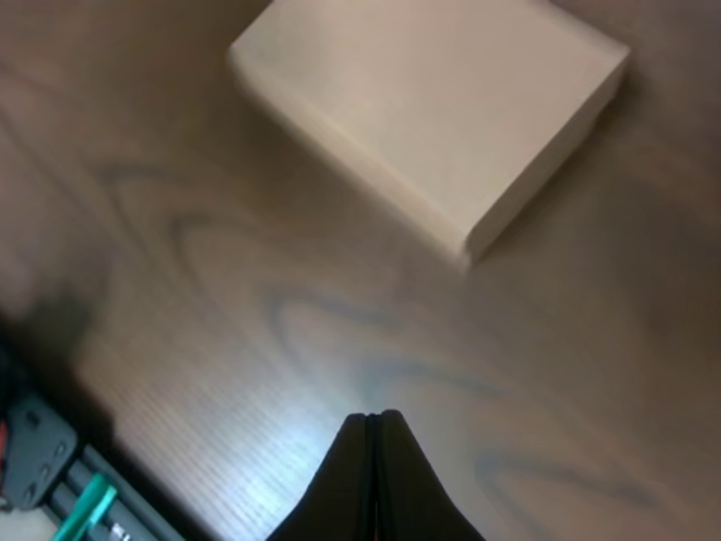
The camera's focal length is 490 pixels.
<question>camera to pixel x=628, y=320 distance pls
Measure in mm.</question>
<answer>321 millimeters</answer>
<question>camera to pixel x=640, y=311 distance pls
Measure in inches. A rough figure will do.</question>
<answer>13 inches</answer>
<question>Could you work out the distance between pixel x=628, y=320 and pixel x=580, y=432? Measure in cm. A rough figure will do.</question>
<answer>8 centimeters</answer>
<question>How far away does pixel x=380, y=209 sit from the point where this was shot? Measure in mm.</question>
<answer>377 millimeters</answer>
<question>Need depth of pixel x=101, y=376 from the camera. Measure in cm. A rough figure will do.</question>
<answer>40 centimeters</answer>
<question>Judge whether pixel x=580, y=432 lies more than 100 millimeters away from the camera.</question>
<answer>Yes</answer>
